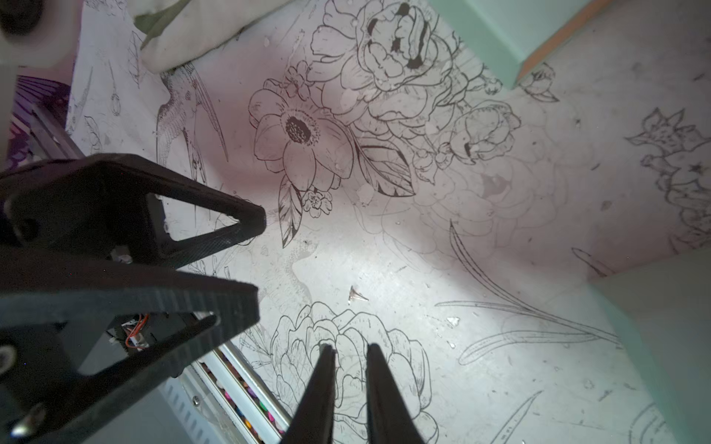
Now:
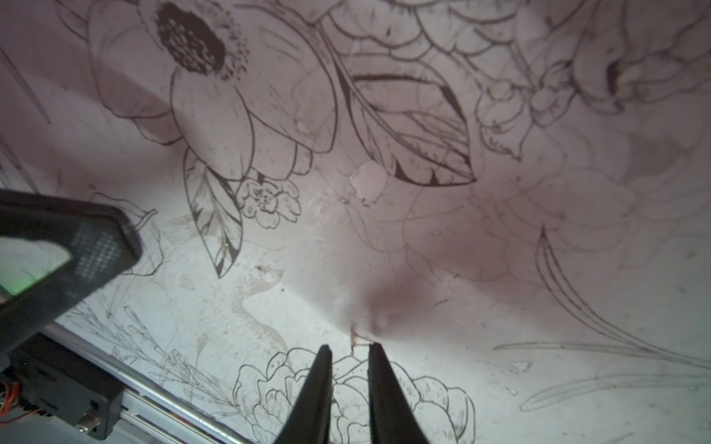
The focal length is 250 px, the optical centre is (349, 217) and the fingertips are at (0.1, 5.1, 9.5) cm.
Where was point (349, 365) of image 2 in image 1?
[348, 317]
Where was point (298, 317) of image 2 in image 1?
[321, 277]
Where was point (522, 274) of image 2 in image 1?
[444, 250]
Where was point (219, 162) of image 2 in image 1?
[297, 182]
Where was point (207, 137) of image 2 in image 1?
[295, 169]
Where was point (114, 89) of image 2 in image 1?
[261, 148]
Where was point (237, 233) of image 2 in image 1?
[298, 220]
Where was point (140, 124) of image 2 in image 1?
[267, 163]
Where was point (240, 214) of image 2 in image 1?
[302, 209]
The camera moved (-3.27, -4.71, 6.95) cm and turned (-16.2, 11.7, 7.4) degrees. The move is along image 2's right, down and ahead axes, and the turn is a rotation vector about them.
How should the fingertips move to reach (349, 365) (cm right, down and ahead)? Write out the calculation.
Match in image 1: (348, 317)
Lens distortion: small
With the camera's turn undone = (348, 317) rotated by (16.2, -11.7, -7.4) degrees = (306, 245)
Parallax in y = 245 − 365 = -120 px
Pixels from centre = 245 − 217 = 28 px
Depth = (focal length × move down − pixels from centre × move ahead) ÷ parallax = (250 × (-4.71) − 28 × 6.95) ÷ (-120) = (-1177.5 − 194.6) ÷ (-120) = -1372.1 ÷ (-120) = 11.4 cm
Right of the camera ≈ 0.0 cm
Down from the camera ≈ 6.3 cm
Offset = (right, down, depth) − fingertips = (0.0, 6.3, 11.4) − (0.1, 5.1, 9.5) = (-0.1, 1.2, 1.9) cm
Between the fingers? no
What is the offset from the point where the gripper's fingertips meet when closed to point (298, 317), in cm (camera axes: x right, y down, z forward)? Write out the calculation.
Match in image 1: (321, 277)
Lens distortion: small
With the camera's turn undone = (321, 277) rotated by (16.2, -11.7, -7.4) degrees = (272, 213)
Parallax in y = 213 − 317 = -104 px
Pixels from centre = 213 − 217 = -4 px
Depth = (focal length × move down − pixels from centre × move ahead) ÷ parallax = (250 × (-4.71) − (-4) × 6.95) ÷ (-104) = (-1177.5 − (-27.8)) ÷ (-104) = -1149.7 ÷ (-104) = 11.1 cm
Right of the camera ≈ -2.3 cm
Down from the camera ≈ 4.2 cm
Offset = (right, down, depth) − fingertips = (-2.3, 4.2, 11.1) − (0.1, 5.1, 9.5) = (-2.4, -0.9, 1.6) cm
Between the fingers? no
